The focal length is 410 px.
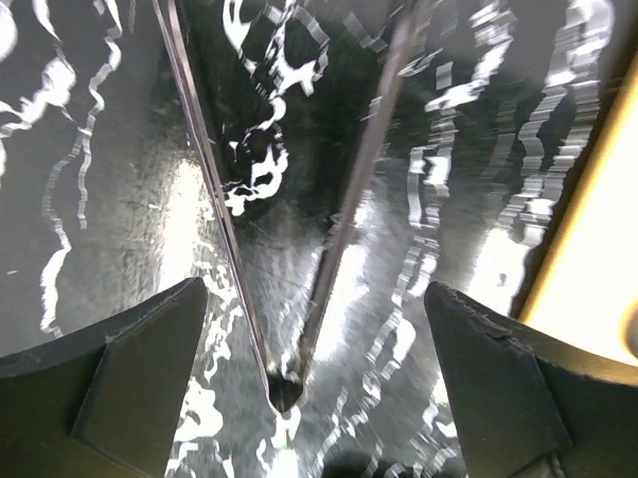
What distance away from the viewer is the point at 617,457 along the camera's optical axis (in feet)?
0.192

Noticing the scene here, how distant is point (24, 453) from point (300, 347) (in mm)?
185

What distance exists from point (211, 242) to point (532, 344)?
0.169 meters

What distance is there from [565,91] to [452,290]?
15.6 cm

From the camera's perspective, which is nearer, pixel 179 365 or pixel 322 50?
pixel 179 365

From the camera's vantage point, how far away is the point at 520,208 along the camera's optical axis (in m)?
0.233

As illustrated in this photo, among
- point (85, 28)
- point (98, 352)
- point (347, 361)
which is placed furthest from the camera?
point (347, 361)

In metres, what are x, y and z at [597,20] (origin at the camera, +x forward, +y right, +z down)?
(0.210, 0.143, -0.113)

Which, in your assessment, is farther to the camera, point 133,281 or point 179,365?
point 133,281

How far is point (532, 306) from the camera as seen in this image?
242 mm

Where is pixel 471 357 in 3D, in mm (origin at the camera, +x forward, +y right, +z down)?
(109, 41, 32)

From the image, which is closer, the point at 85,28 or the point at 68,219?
the point at 85,28

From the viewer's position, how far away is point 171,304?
4.62 inches

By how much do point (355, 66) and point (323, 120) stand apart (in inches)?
1.20

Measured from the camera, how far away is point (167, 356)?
0.377ft

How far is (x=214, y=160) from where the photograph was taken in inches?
8.27

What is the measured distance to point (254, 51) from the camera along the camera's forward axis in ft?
0.651

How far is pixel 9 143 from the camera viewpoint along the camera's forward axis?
0.199 meters

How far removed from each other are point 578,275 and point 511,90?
0.381 feet

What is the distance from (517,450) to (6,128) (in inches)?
9.52

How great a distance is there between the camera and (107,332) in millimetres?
93

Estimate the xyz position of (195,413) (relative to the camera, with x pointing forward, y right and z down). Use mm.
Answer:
(247, -74, 105)

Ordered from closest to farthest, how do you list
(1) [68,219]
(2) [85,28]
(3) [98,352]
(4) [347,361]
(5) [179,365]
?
1. (3) [98,352]
2. (5) [179,365]
3. (2) [85,28]
4. (1) [68,219]
5. (4) [347,361]
